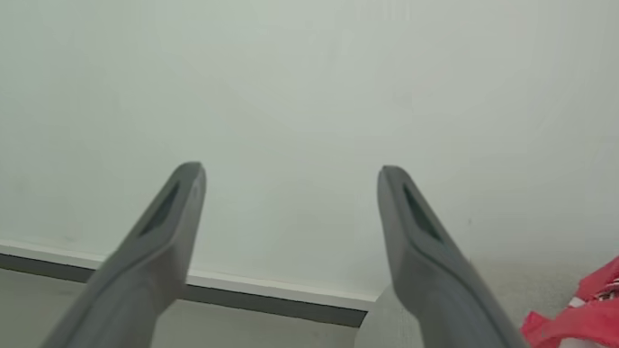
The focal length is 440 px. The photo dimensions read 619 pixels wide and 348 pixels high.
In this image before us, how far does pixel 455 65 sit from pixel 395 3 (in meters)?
0.116

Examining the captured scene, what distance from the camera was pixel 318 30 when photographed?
0.583m

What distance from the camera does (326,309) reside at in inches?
31.57

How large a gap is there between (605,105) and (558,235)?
0.210 meters

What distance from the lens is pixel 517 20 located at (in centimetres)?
54.7

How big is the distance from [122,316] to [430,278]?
0.053 metres

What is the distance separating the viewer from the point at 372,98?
61.8 centimetres

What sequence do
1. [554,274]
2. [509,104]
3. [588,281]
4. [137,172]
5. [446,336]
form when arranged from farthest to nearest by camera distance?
[137,172] > [509,104] > [554,274] > [588,281] > [446,336]

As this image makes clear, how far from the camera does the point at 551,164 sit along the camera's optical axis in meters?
0.629

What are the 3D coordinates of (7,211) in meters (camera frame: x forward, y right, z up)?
(0.794, -0.563, -0.071)

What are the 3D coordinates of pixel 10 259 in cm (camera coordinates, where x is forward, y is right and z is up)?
(84.2, -58.9, -16.9)

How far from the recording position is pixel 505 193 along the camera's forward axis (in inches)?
25.97

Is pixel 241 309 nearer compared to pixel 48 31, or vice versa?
pixel 48 31

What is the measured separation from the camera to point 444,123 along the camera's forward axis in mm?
622

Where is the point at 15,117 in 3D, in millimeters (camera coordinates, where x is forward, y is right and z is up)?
(702, -489, 94)

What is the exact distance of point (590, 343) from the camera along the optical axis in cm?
23.6

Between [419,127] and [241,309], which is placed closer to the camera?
[419,127]

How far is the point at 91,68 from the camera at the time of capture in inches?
25.52

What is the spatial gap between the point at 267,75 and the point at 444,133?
26.7 cm

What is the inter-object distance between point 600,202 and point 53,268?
0.953m

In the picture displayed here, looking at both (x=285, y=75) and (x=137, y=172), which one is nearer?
(x=285, y=75)

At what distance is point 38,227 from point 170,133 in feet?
1.159

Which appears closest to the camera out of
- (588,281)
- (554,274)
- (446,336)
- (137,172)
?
(446,336)
